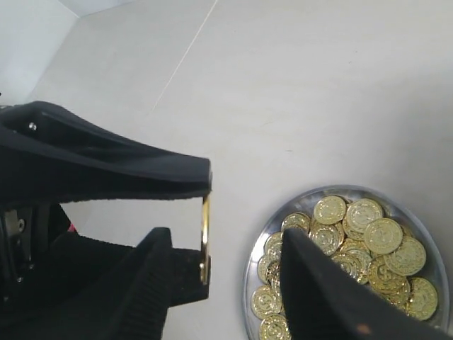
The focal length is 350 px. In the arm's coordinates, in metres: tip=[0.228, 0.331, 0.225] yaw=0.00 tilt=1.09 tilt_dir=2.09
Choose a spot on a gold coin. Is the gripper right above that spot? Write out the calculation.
Gold coin: at (383, 234)
Spot straight below the gripper: (431, 314)
Offset right in the picture: about -0.022 m
Offset up in the picture: about 0.069 m
Picture right, in the arm's axes = (cos(yaw), sin(yaw)) = (cos(0.00), sin(0.00)) = (1.000, 0.000)
Picture up, in the arm's axes = (-sin(yaw), cos(yaw)) = (0.000, 1.000)
Move = offset right * picture right + offset up * picture up = -0.022 * (1.000, 0.000) + 0.069 * (0.000, 1.000) = (-0.022, 0.069) m
Target = tip + move = (0.228, 0.331) + (-0.022, 0.069) = (0.206, 0.400) m
Length of the move = sqrt((-0.022)^2 + 0.069^2) = 0.072 m
Lined up (within 0.02 m)? 0.072 >= 0.02, so no
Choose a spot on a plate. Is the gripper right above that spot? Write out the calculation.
Plate: at (302, 203)
Spot straight below the gripper: (431, 314)
Offset right in the picture: about -0.103 m
Offset up in the picture: about 0.122 m
Picture right, in the arm's axes = (cos(yaw), sin(yaw)) = (cos(0.00), sin(0.00)) = (1.000, 0.000)
Picture up, in the arm's axes = (-sin(yaw), cos(yaw)) = (0.000, 1.000)
Move = offset right * picture right + offset up * picture up = -0.103 * (1.000, 0.000) + 0.122 * (0.000, 1.000) = (-0.103, 0.122) m
Target = tip + move = (0.228, 0.331) + (-0.103, 0.122) = (0.125, 0.453) m
Length of the move = sqrt((-0.103)^2 + 0.122^2) = 0.160 m
Lined up (within 0.02 m)? 0.160 >= 0.02, so no
